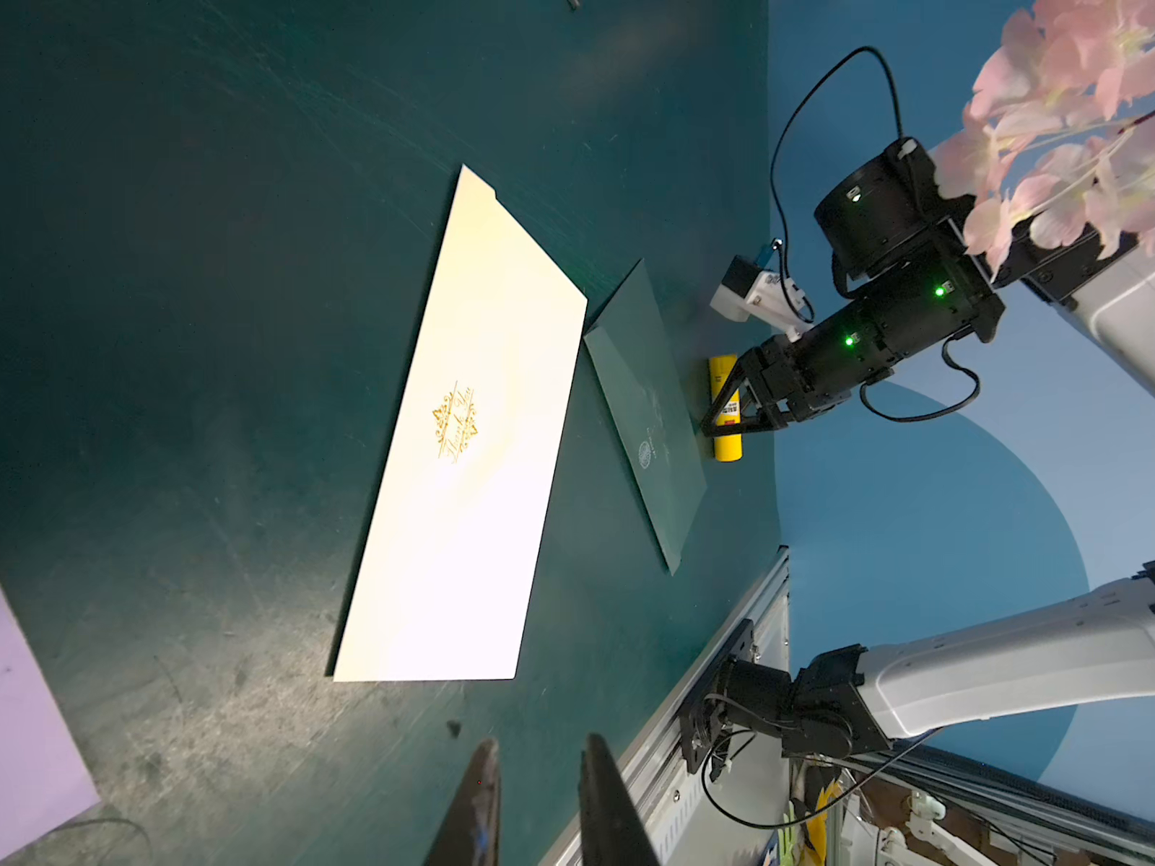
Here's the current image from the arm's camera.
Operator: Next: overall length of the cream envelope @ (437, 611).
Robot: about 21.4 centimeters
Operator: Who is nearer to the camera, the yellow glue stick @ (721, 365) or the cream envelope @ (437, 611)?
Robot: the cream envelope
